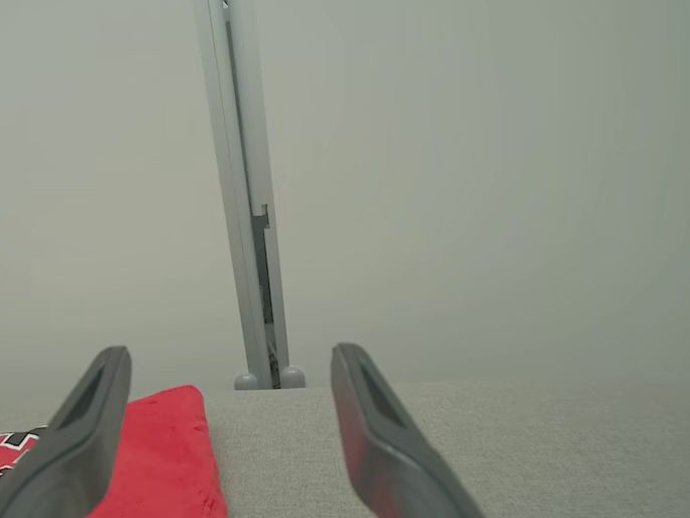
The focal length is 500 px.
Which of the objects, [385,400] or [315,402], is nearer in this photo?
[385,400]

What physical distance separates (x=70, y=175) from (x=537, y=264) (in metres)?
0.681

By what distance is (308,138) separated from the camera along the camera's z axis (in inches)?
28.11

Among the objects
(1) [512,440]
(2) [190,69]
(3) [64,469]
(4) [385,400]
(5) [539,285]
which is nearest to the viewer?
(3) [64,469]

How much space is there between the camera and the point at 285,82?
2.287 feet

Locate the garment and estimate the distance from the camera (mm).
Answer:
[145, 498], 260 mm

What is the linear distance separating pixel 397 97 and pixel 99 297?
517 millimetres

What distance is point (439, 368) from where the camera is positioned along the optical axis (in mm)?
792

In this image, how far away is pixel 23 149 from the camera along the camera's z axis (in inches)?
25.92

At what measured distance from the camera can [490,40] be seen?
0.715 metres

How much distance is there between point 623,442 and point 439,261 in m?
0.395

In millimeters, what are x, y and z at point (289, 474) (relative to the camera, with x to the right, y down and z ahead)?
(-38, 153, 340)

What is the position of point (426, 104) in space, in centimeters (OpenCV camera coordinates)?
(10.1, -20.1, 72.1)

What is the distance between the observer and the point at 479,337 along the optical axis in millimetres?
789

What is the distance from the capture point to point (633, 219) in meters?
0.777

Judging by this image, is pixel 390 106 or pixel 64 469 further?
pixel 390 106

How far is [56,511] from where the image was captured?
0.065 meters

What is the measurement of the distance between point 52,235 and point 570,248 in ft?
2.453
